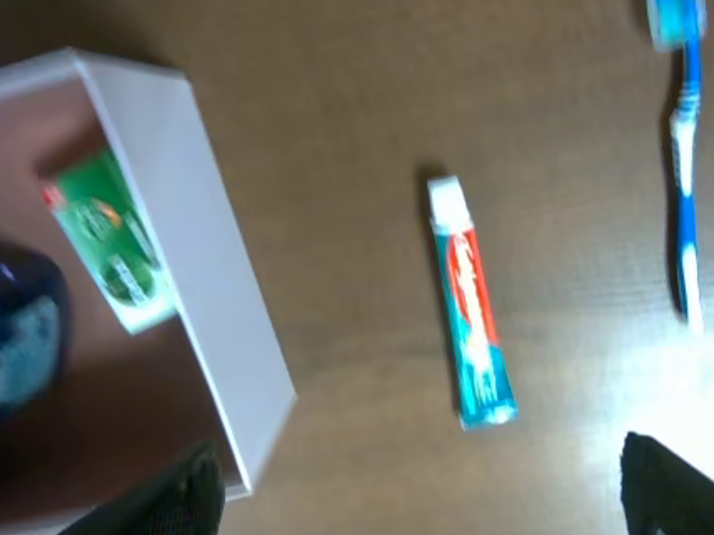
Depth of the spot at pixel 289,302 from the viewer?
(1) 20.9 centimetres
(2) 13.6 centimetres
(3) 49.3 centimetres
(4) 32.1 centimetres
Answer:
4
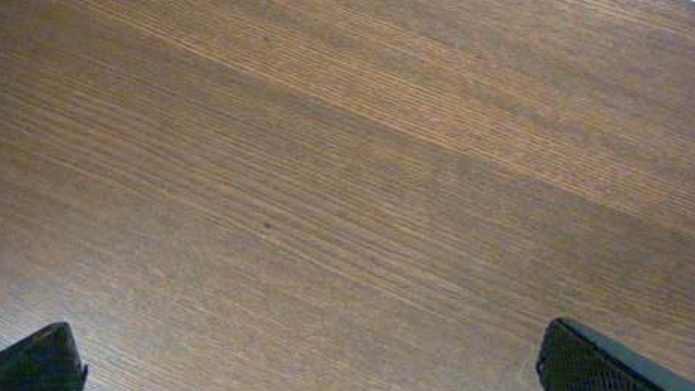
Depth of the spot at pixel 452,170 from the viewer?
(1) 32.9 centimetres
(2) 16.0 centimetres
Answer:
1
